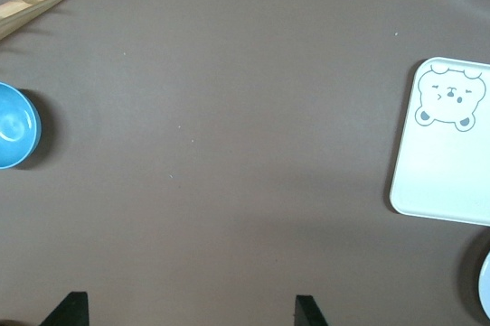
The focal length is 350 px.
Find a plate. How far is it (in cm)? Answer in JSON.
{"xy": [447, 171], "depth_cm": 60.4}
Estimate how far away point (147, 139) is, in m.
0.595
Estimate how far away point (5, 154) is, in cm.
58.0
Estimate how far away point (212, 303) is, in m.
0.634
